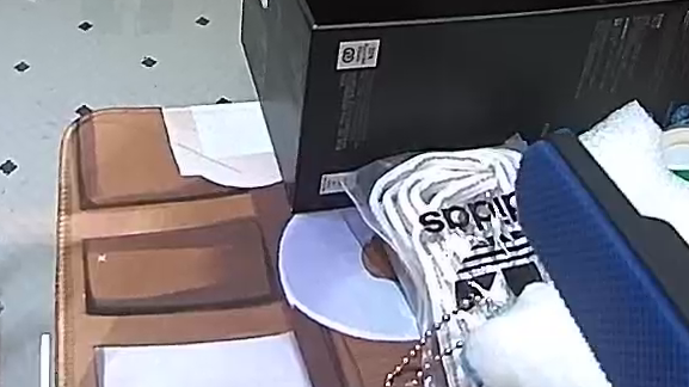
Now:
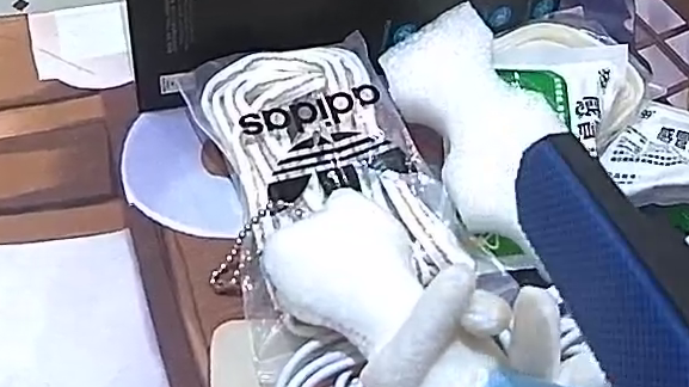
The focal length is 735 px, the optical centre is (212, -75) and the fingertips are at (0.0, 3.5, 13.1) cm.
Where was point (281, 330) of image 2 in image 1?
out of view
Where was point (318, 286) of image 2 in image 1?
[533, 377]
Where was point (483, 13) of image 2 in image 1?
[650, 112]
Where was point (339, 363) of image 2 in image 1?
out of view
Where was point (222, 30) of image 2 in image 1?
[392, 128]
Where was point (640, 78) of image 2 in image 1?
out of view
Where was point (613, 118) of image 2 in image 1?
out of view
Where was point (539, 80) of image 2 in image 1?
out of view
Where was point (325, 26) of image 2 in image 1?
[486, 128]
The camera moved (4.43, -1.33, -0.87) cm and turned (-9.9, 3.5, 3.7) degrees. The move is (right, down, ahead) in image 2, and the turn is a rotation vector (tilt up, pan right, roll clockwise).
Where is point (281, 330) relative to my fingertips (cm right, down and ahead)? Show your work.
Same point in image 1: out of view, so can't triangulate
Depth by eye ≈ 18.5 cm
Right of the camera ≈ 2.0 cm
Down from the camera ≈ 11.5 cm
Offset = (right, down, depth) - fingertips = (2.0, 11.5, 18.5) - (0.0, 3.5, 13.1) = (2.0, 8.0, 5.4) cm
Between the fingers? no
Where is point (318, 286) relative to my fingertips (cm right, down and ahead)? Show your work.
Same point in image 1: (533, 377)
Lens distortion: too large to triangulate
Depth by eye ≈ 15.9 cm
Right of the camera ≈ 2.5 cm
Down from the camera ≈ 8.6 cm
Offset = (right, down, depth) - fingertips = (2.5, 8.6, 15.9) - (0.0, 3.5, 13.1) = (2.5, 5.1, 2.8) cm
Between the fingers? no
